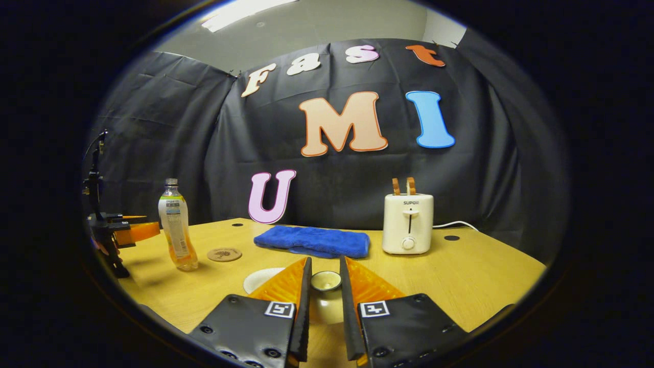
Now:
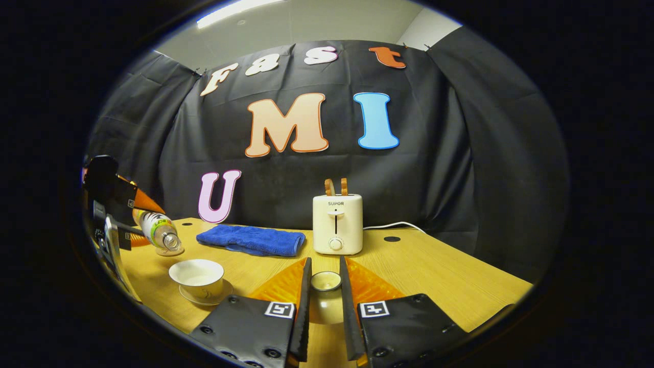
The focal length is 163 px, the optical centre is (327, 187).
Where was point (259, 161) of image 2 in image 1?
[315, 160]
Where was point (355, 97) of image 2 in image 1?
[408, 95]
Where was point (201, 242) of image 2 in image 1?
[259, 244]
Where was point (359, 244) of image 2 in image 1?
[428, 243]
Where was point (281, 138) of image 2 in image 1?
[339, 137]
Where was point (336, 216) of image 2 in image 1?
[411, 216]
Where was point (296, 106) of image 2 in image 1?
[350, 105]
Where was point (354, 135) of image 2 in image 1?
[411, 134]
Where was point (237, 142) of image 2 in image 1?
[291, 141]
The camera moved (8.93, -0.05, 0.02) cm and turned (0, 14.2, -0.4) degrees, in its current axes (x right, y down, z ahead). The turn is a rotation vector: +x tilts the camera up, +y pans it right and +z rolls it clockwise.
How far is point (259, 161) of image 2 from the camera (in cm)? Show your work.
Same point in image 1: (315, 160)
Lens distortion: too large to triangulate
Depth by eye ≈ 72.5 cm
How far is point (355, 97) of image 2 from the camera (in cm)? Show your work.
Same point in image 1: (408, 95)
Lens distortion: too large to triangulate
Depth by eye ≈ 63.6 cm
